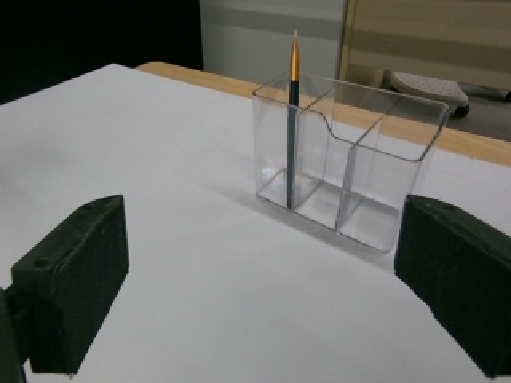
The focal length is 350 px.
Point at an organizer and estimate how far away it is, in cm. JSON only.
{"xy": [366, 128], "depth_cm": 27.4}
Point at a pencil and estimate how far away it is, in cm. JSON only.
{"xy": [294, 91], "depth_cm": 27.9}
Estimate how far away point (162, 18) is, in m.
1.497
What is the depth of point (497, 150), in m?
0.395
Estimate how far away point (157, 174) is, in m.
0.364
